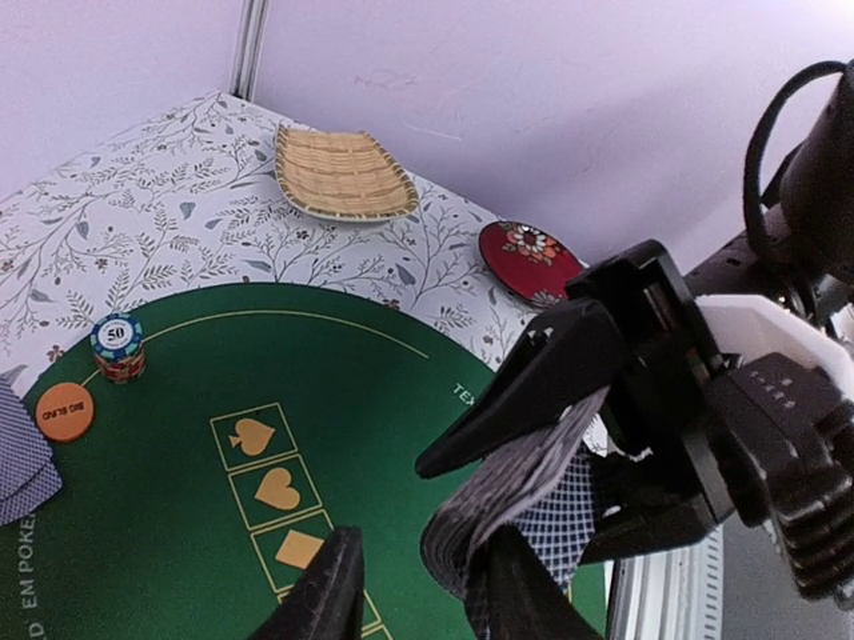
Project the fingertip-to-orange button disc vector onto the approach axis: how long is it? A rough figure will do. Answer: 141 mm.
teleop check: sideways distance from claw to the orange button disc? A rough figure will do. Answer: 262 mm left.
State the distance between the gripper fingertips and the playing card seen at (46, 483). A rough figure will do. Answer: 289 mm.
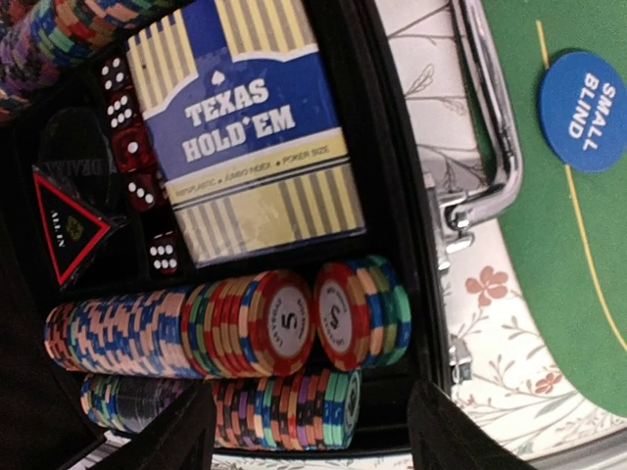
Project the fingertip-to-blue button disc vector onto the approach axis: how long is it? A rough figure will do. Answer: 45 mm.
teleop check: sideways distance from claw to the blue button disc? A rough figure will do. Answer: 105 mm right.
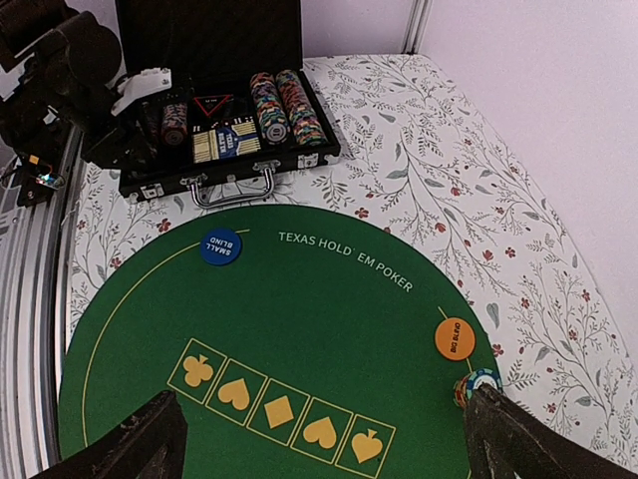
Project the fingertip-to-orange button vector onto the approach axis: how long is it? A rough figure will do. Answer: 198 mm.
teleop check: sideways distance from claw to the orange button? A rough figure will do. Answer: 146 mm right.
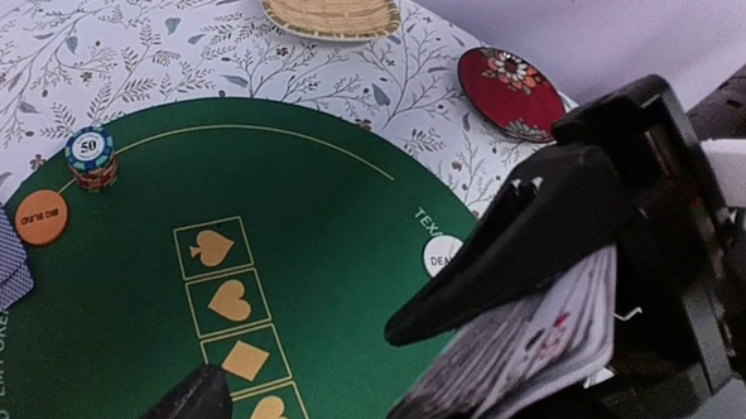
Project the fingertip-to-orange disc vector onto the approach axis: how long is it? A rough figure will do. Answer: 165 mm.
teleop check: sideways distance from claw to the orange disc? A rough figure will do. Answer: 267 mm left.
